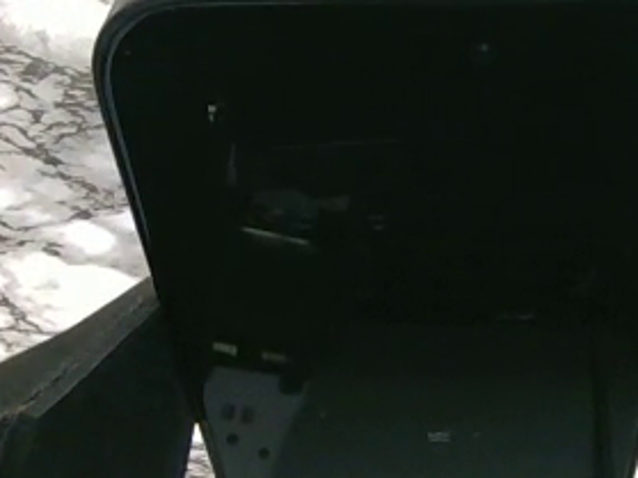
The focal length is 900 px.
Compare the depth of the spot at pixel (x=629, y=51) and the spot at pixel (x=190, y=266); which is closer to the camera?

the spot at pixel (x=629, y=51)

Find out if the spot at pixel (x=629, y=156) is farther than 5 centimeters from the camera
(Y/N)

Y

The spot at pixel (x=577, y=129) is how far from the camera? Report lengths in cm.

10.2 centimeters

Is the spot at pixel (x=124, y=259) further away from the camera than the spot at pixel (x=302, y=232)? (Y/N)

Y

